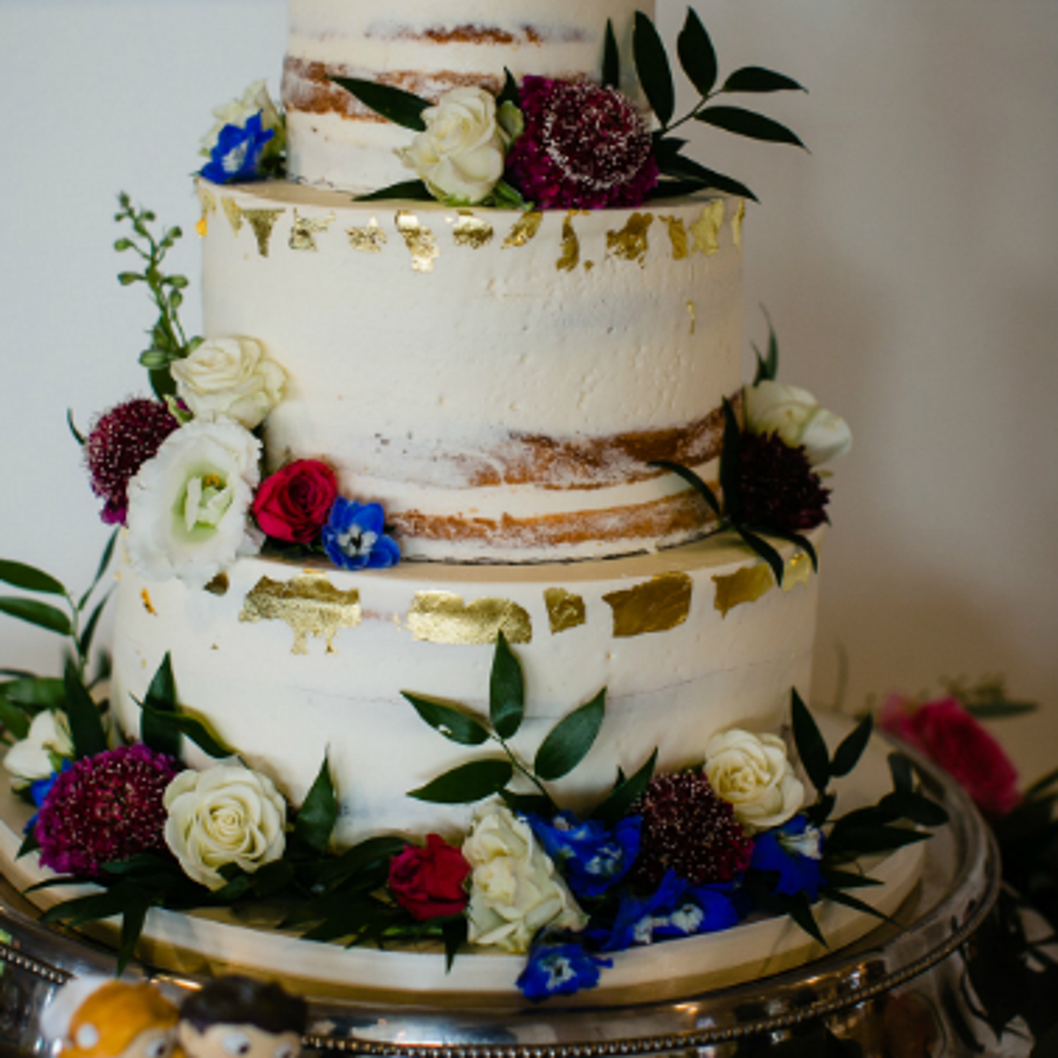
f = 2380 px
In three-dimensional space, how far apart are the cake middle tier at (491, 362) and the dark red flower at (580, 146) in mm?
Answer:
94 mm
What's the range from the camera to the cake middle tier at (491, 362) in mm?
Answer:
962 mm
What's the camera depth reading for the cake bottom tier at (443, 647) in mm?
Answer:
946 mm
Is the separation between the dark red flower at (580, 146) and the camera under 2000 mm? Yes or no?
Answer:
yes
Checking: how far is the point at (871, 829) from the cake bottom tier at (443, 647) in mm?
Answer:
210 mm
What is the Euclidean distance between the point at (387, 342) and the point at (354, 219) in mm?
Answer:
52 mm
